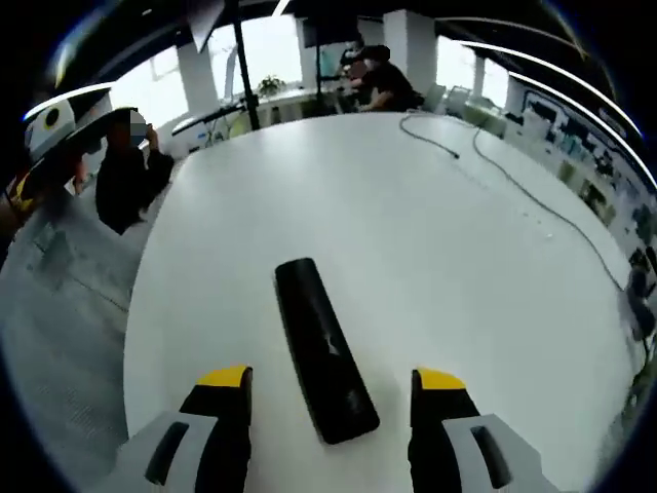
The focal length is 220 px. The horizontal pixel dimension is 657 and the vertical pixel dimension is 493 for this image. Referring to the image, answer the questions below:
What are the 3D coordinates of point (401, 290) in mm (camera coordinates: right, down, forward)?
(63, 22, 181)

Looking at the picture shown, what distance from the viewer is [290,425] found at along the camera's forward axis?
11.7cm

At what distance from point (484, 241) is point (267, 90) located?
279.4 centimetres

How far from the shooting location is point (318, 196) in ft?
0.92

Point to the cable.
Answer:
(528, 194)

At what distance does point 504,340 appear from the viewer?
0.14 meters

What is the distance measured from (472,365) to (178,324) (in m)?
0.26

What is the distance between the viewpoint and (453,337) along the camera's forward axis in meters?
0.15

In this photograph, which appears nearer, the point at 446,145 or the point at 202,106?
the point at 446,145

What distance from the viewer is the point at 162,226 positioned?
27.9cm

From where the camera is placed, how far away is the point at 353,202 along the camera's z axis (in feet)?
0.88

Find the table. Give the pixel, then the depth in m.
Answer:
(462, 236), 0.219 m

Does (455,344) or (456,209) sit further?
(456,209)

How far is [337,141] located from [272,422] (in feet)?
1.66

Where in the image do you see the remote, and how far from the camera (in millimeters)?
(323,349), 138 millimeters

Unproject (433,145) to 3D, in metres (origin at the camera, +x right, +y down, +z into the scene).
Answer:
(0.252, -0.288, 0.423)

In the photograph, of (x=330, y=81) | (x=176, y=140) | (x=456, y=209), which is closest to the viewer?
(x=456, y=209)

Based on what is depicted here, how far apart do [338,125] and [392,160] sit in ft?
0.96

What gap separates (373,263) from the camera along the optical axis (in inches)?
7.99

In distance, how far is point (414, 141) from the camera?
1.430 feet
